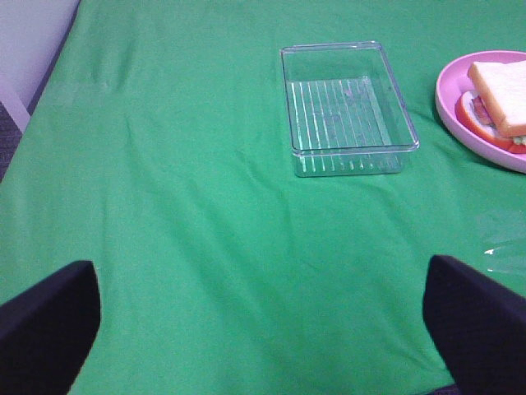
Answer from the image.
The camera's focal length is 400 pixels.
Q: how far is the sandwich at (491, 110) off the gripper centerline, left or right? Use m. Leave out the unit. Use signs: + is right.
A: +0.269
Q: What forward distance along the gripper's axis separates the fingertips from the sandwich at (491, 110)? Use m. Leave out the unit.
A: 0.360
